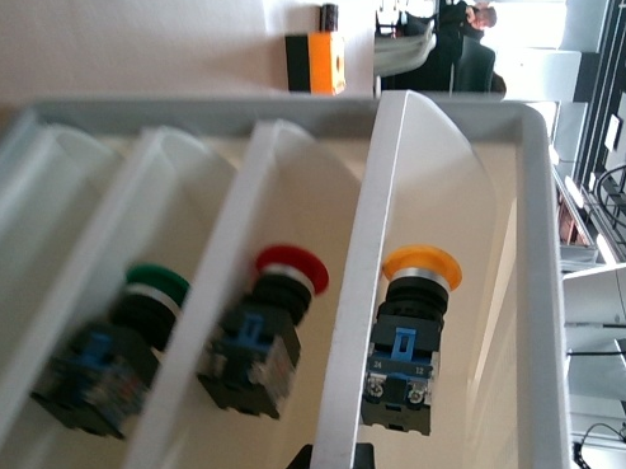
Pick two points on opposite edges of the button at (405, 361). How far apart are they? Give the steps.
Physical size ≈ 7.2 cm
Edges: (394, 430), (426, 246)
Size in the image = √((426 − 394)² + (430 − 246)²) = 187 px
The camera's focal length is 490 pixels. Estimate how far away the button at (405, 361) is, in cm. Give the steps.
Depth = focal length × physical size ÷ size in the image = 490 × 7.2 ÷ 187 = 18.9 cm
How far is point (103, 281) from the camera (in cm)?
22.9
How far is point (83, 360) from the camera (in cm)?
20.5
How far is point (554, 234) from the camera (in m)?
0.190
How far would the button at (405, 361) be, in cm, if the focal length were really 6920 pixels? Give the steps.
Depth = focal length × physical size ÷ size in the image = 6920 × 7.2 ÷ 187 = 266.4 cm
